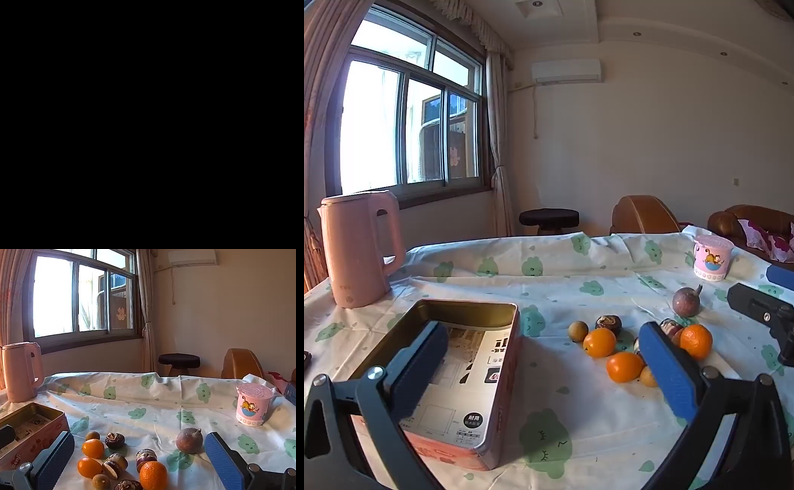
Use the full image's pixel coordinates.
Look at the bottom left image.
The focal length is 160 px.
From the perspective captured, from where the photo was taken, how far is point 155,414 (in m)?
0.392

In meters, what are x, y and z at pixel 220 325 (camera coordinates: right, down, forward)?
(1.112, -0.690, 2.181)

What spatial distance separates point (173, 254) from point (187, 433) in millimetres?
2807

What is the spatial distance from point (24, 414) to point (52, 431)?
5.93 inches

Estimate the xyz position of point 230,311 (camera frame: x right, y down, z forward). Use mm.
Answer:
(1253, -904, 2052)

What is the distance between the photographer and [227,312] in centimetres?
207.7

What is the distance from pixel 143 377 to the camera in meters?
0.507

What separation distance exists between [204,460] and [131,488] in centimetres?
13.6

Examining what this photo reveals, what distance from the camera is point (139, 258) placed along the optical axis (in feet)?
6.699

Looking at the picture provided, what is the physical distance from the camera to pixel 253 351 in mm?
1996

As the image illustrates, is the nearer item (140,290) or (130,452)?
(130,452)

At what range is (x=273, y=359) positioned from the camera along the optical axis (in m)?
1.837

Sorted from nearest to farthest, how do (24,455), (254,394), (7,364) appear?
(24,455)
(254,394)
(7,364)

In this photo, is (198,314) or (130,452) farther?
(198,314)

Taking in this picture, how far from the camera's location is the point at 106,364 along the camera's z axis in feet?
6.177

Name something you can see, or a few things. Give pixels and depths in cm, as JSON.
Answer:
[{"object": "purplish round fruit", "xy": [189, 440], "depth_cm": 23.8}]

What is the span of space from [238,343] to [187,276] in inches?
52.21

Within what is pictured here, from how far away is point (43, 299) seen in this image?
114.0cm
